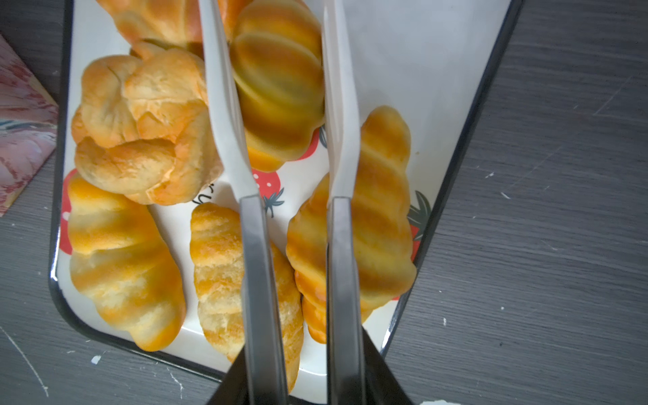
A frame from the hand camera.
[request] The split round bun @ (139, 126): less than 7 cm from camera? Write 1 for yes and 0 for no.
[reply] 0
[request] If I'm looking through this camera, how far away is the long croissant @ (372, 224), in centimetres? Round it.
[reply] 12 cm
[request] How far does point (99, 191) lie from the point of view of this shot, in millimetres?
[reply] 151 mm
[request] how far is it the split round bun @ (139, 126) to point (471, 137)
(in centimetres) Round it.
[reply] 20 cm
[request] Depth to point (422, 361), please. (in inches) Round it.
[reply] 7 in
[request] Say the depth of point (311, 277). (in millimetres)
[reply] 132 mm
